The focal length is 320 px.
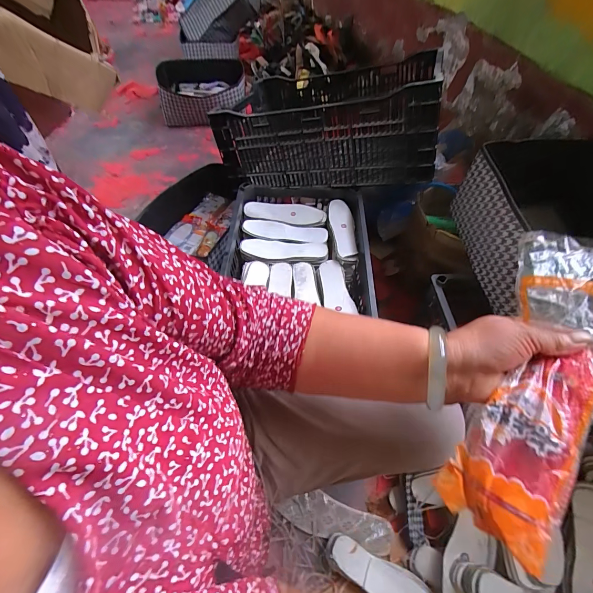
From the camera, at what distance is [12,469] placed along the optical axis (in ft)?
0.447

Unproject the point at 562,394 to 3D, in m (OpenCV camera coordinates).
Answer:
(0.215, 0.079, 0.261)

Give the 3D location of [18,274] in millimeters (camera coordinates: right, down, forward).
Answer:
(-134, -10, 155)

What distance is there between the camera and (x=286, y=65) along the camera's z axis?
192.8 centimetres

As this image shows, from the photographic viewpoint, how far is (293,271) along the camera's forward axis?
0.839 metres

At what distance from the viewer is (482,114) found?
42.77 inches

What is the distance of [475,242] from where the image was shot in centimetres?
71.7

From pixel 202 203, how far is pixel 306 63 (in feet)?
4.151

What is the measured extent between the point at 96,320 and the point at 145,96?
2.597 meters

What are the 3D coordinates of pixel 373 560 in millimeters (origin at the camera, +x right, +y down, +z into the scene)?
(151, 519, 636)

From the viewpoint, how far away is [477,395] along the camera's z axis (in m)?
0.276

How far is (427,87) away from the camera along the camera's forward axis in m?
0.680

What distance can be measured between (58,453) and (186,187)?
49.20 inches

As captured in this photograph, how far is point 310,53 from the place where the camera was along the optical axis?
1.860 meters

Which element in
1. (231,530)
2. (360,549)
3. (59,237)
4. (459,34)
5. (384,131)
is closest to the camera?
(59,237)

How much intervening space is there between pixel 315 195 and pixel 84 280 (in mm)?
854

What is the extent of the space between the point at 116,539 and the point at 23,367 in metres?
0.101

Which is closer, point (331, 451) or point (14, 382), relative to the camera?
point (14, 382)

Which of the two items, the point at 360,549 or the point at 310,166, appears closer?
the point at 360,549

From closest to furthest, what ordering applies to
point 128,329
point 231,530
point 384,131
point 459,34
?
point 128,329
point 231,530
point 384,131
point 459,34

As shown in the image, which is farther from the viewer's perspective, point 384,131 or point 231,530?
point 384,131

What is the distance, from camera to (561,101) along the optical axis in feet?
2.754

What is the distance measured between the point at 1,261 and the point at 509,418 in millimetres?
346
